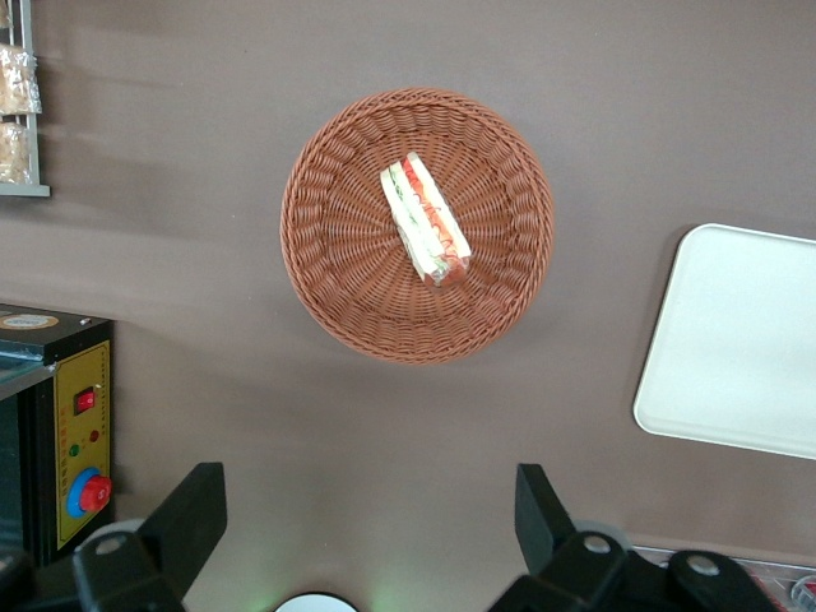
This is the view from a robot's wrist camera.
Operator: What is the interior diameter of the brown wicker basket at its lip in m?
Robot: 0.274 m.
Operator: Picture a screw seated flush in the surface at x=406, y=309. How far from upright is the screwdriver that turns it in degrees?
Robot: 5 deg.
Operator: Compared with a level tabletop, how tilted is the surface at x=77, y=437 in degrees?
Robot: 89 deg.
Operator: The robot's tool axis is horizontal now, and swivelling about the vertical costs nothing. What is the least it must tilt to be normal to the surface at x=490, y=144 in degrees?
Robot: 25 deg.
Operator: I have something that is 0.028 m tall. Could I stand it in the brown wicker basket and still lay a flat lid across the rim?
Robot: Yes.
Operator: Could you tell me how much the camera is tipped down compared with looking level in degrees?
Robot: 78 deg.
